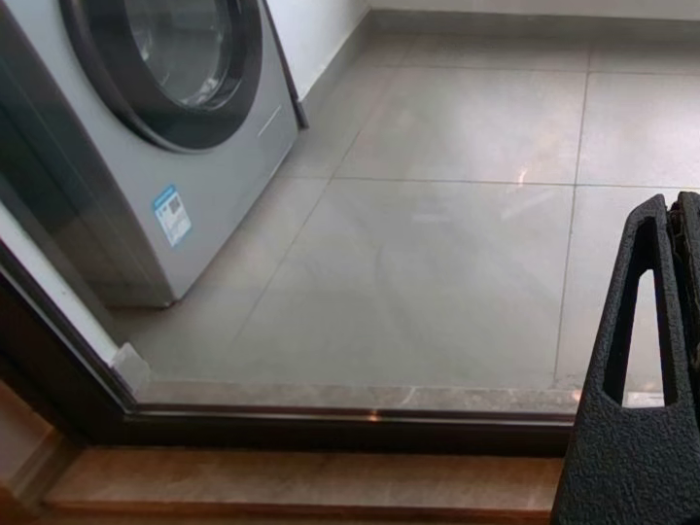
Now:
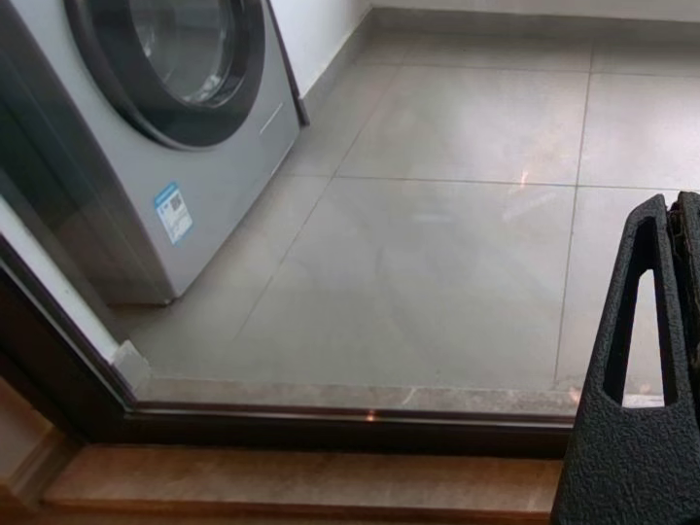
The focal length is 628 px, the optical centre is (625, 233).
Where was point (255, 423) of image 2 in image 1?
[256, 425]
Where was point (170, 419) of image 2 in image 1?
[172, 421]
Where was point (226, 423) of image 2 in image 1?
[227, 425]
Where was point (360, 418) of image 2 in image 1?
[360, 418]
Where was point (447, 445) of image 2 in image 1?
[448, 445]
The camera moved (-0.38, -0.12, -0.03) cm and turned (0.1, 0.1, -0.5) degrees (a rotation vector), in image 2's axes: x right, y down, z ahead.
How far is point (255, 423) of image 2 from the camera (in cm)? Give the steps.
Same point in image 1: (256, 425)
Lens distortion: small
Corrected for the turn = (256, 425) rotated by (-0.1, -0.1, 0.5) degrees = (253, 423)
Shift in x = 253 − 255 = -2 px, too small to triangulate
Estimated depth ≈ 107.4 cm
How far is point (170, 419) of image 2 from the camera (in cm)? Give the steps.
Same point in image 1: (172, 421)
Lens distortion: small
Corrected for the turn = (172, 421) rotated by (-0.1, -0.1, 0.5) degrees = (168, 418)
Shift in x = 168 − 170 = -2 px, too small to triangulate
Estimated depth ≈ 106.5 cm
